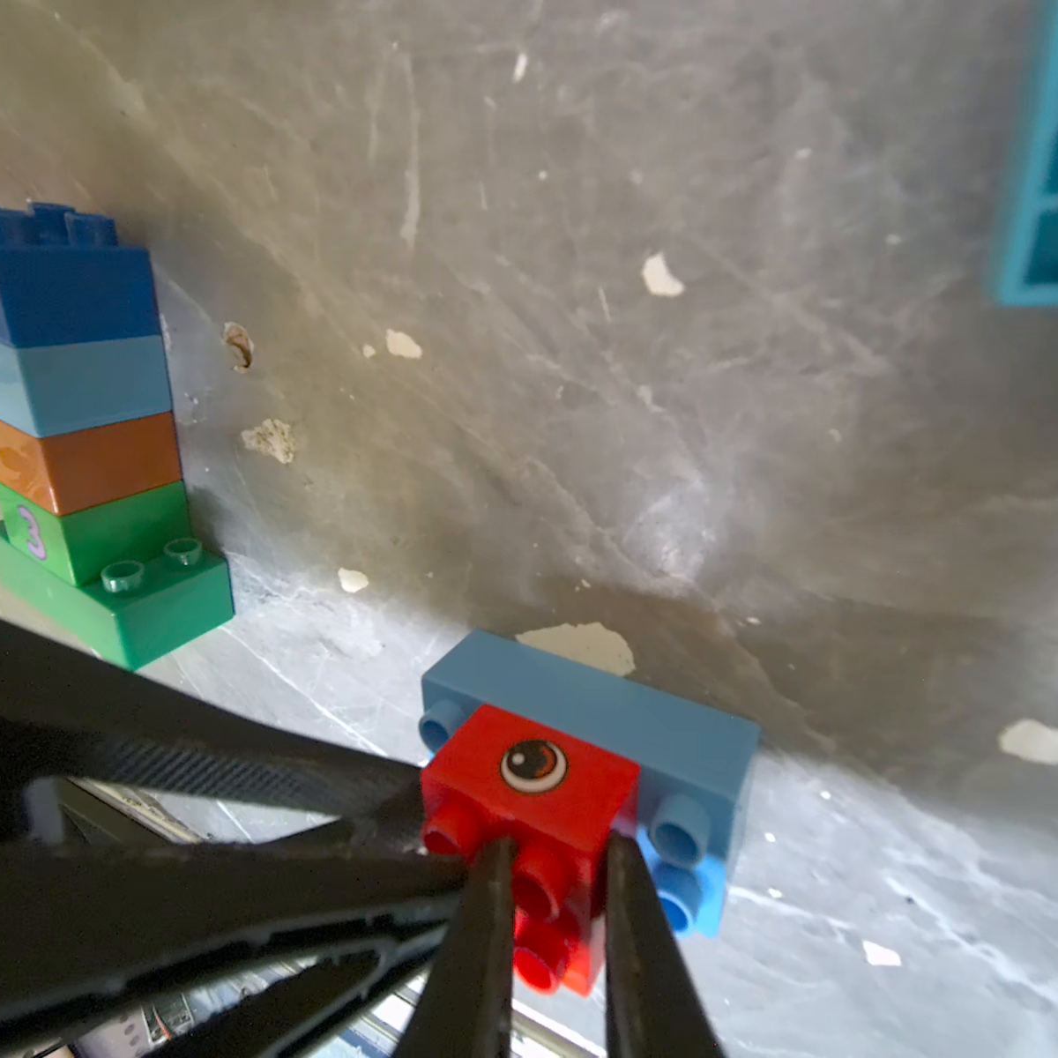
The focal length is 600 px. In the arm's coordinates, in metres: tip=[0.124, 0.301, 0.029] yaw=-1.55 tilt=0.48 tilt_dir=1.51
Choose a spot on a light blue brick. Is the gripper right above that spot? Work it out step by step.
Light blue brick: pixel (49, 391)
Going straight down, the gripper lands at: (551, 871)
Gap right in the image ≈ -0.123 m
Gap up in the image ≈ 0.059 m
Image right, in the arm's axes = (cos(yaw), sin(yaw)) = (cos(-1.55), sin(-1.55)) = (0.021, -1.000)
Image up, in the arm's axes = (-sin(yaw), cos(yaw)) = (1.000, 0.021)
Move = gap right × image right + gap up × image up = -0.123 × (0.021, -1.000) + 0.059 × (1.000, 0.021) = (0.056, 0.124) m
Target = tip + move = (0.124, 0.301) + (0.056, 0.124) = (0.180, 0.425) m
Length of the move = √(0.056² + 0.124²) = 0.136 m
Lined up (within 0.02 m)? 0.136 ≥ 0.02, so no
